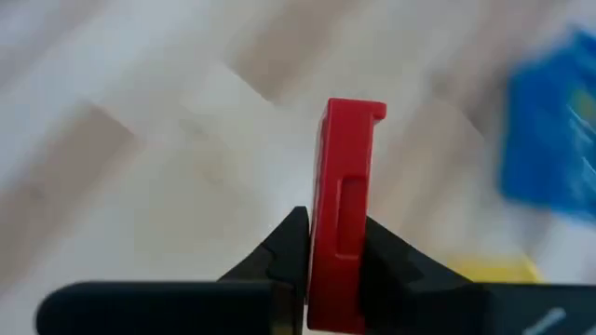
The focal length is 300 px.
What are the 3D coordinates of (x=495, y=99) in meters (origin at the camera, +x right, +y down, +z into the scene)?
(0.187, -0.067, 0.285)

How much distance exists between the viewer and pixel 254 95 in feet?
0.690

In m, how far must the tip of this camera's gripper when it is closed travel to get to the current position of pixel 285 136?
0.117

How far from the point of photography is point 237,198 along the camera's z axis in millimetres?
205

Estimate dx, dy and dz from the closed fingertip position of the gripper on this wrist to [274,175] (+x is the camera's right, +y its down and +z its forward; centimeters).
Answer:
(-2.7, -1.5, 10.4)

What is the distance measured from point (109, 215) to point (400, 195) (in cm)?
20.8

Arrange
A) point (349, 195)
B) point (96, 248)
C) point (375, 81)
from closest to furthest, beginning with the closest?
point (349, 195) < point (96, 248) < point (375, 81)

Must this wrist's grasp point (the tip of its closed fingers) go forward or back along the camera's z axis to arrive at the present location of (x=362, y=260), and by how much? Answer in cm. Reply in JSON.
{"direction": "back", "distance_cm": 2.9}

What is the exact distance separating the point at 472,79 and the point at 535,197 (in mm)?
115

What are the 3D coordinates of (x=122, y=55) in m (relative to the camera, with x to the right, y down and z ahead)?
(-0.108, -0.070, 0.184)

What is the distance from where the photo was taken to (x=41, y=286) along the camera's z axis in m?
0.168

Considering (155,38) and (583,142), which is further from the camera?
(583,142)

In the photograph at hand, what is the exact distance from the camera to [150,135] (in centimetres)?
18.8

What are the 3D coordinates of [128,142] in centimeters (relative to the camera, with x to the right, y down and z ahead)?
(-10.4, -1.7, 18.4)

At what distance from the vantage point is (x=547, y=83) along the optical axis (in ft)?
0.839

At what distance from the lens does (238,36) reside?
0.208 m

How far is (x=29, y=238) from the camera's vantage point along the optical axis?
16.7 centimetres

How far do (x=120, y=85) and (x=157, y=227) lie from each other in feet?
0.296

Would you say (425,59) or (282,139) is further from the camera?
(425,59)

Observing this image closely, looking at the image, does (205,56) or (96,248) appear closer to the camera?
(96,248)

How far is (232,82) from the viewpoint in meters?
0.205

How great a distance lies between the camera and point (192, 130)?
19.6cm

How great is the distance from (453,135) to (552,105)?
3.07 inches

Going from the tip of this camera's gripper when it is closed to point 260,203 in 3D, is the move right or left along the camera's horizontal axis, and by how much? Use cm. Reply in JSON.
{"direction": "left", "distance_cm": 3.7}

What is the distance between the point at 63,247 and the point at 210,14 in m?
0.169

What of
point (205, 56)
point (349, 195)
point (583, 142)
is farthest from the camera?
point (583, 142)

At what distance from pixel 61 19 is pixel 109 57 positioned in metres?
0.031
